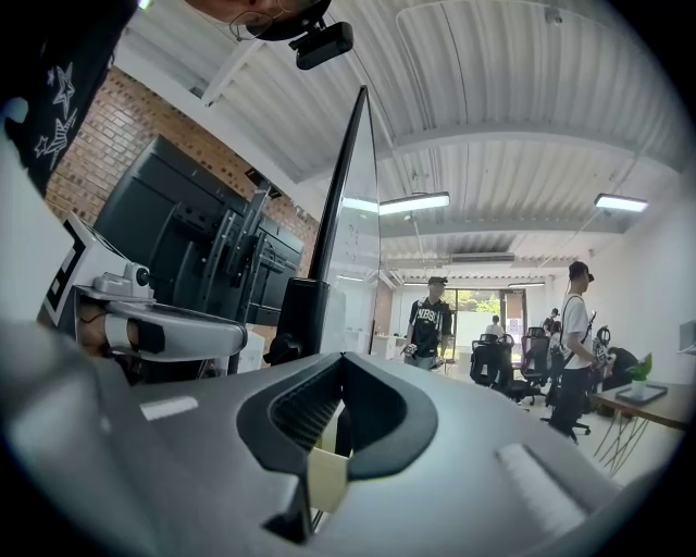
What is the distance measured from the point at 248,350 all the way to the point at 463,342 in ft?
15.780

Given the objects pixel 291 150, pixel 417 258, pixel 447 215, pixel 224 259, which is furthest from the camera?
pixel 417 258

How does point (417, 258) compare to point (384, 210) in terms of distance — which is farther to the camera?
point (417, 258)

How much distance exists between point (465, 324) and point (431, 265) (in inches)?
83.43

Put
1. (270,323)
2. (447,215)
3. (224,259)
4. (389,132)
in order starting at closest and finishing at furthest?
(224,259) → (270,323) → (389,132) → (447,215)

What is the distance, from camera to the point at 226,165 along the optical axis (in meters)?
1.077

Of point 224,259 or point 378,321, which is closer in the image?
point 224,259

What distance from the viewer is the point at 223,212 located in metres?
0.628

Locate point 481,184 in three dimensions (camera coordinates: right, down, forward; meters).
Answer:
(1.539, -1.050, 1.459)

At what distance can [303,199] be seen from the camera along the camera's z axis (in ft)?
6.251

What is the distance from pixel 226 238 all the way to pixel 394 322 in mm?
4033

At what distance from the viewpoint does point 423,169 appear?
1.516 meters

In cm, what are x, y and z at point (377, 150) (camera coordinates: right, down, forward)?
(26.6, -113.4, 128.1)

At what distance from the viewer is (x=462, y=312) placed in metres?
3.871

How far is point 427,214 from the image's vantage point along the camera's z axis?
221.6 cm

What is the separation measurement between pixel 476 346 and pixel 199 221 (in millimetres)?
2975

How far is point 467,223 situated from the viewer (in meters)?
2.102

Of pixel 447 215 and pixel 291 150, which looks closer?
pixel 291 150

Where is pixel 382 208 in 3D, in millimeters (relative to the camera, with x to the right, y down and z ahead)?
(368, -730, 1714)

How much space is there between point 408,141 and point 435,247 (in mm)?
2286

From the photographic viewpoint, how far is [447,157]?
1.295 meters

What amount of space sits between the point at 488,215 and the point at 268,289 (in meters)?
2.848

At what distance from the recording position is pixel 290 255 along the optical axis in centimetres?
108.7
